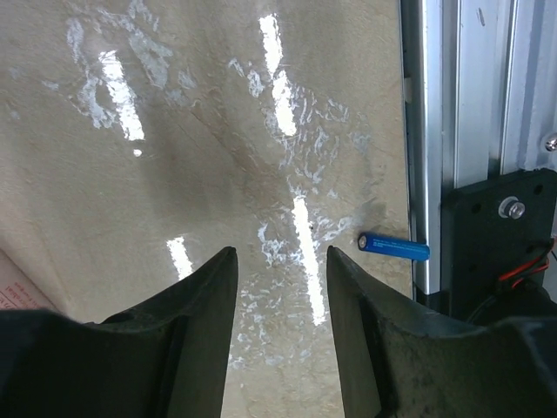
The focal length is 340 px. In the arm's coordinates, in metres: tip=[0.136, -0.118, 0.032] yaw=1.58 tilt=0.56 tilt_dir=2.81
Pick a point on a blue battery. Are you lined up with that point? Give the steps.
Blue battery: at (370, 243)
Going straight down, the gripper lands at: (271, 230)
Error right in the picture ≈ 0.053 m
Error up in the picture ≈ -0.010 m
Picture right, in the arm's axes = (cos(yaw), sin(yaw)) = (cos(1.58), sin(1.58)) = (-0.009, 1.000)
Picture up, in the arm's axes = (-sin(yaw), cos(yaw)) = (-1.000, -0.009)
Move = error right × picture right + error up × picture up = 0.053 × (-0.009, 1.000) + (-0.010) × (-1.000, -0.009) = (0.010, 0.053) m
Goal = tip + move = (0.136, -0.118) + (0.010, 0.053) = (0.146, -0.065) m
Length of the move = √(0.010² + 0.053²) = 0.054 m
Lined up (within 0.02 m)? 0.054 ≥ 0.02, so no
